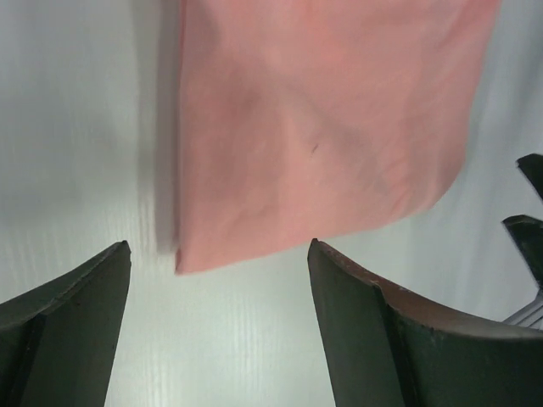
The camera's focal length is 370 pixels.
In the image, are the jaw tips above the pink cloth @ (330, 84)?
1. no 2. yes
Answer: 1. no
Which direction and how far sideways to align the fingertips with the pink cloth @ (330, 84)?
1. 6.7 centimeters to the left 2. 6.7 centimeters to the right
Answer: 2. 6.7 centimeters to the right
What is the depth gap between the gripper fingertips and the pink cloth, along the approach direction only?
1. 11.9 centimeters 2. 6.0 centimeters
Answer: 1. 11.9 centimeters
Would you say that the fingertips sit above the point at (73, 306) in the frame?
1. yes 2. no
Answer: 1. yes
